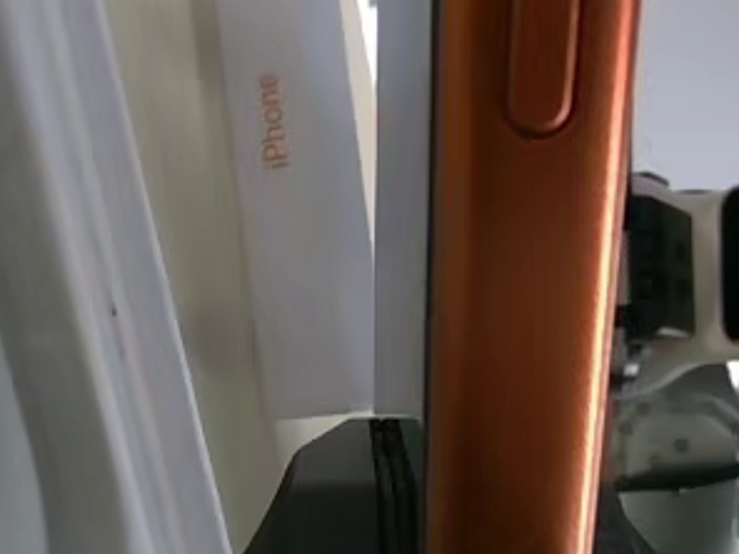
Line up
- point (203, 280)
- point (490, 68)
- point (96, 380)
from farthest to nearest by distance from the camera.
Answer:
point (203, 280) → point (96, 380) → point (490, 68)

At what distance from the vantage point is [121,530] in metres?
0.197

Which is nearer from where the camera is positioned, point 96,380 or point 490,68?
point 490,68

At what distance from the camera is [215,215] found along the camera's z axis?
0.321 metres

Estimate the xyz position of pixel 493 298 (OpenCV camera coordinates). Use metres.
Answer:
(0.007, 0.001, 0.056)

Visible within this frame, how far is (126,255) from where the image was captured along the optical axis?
0.209 metres

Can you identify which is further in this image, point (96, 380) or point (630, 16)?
point (96, 380)

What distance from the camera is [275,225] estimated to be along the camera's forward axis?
0.357 metres

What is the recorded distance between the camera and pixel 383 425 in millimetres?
92

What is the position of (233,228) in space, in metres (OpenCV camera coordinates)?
(-0.047, -0.016, 0.337)

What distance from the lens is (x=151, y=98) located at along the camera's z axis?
277 mm

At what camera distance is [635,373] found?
281 millimetres

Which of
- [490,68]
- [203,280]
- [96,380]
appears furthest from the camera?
[203,280]

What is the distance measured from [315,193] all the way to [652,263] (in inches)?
5.86

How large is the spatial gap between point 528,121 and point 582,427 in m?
0.018

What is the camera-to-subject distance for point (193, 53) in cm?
31.9

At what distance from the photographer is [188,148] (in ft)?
0.998

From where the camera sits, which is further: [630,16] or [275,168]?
[275,168]

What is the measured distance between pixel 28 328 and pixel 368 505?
118mm

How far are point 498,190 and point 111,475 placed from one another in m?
0.161

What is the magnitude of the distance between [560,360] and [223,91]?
30.4cm

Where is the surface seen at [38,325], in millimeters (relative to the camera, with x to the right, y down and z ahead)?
(-61, 9, 179)

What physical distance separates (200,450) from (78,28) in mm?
96
